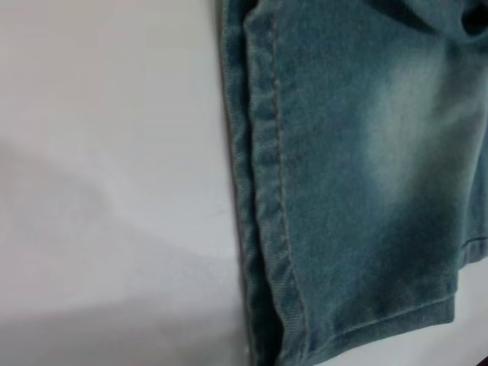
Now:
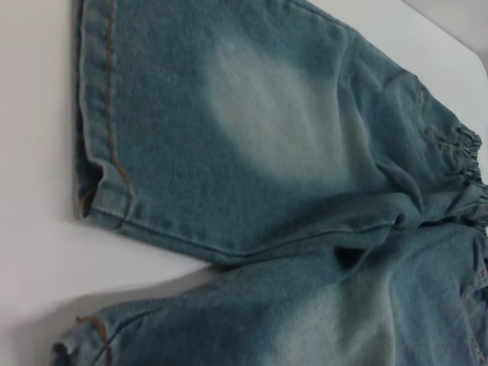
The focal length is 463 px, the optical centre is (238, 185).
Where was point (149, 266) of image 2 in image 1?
out of view
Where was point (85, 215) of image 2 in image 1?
out of view
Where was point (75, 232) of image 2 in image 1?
out of view
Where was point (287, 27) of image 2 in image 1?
out of view
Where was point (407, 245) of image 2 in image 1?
out of view
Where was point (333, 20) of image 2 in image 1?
out of view
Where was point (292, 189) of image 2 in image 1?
out of view
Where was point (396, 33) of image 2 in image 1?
out of view
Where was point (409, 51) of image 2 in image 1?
out of view
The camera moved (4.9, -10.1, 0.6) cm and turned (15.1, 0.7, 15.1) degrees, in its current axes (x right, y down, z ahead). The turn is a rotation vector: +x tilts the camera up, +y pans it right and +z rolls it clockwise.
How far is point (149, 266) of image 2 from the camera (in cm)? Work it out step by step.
Match in image 1: out of view, so can't triangulate
Depth by eye: about 22.0 cm
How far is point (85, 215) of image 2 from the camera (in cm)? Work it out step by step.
Match in image 1: out of view, so can't triangulate
Depth by eye: about 19.9 cm
